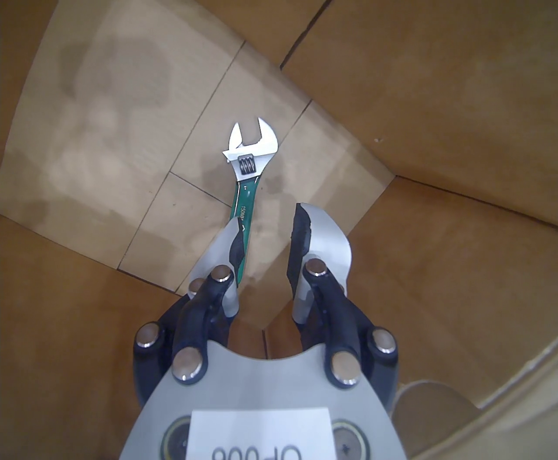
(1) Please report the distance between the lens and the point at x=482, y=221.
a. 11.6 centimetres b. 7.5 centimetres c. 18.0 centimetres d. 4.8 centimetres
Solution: a
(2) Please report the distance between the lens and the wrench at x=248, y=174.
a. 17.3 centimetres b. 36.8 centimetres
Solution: a
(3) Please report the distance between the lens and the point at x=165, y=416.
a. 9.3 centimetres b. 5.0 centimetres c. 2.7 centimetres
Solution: b
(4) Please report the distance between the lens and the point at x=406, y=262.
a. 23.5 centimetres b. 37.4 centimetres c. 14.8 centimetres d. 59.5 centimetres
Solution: c
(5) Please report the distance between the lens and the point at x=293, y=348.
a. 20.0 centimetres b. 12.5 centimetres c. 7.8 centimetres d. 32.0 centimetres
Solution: a
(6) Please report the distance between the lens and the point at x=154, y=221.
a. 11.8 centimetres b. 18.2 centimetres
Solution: b
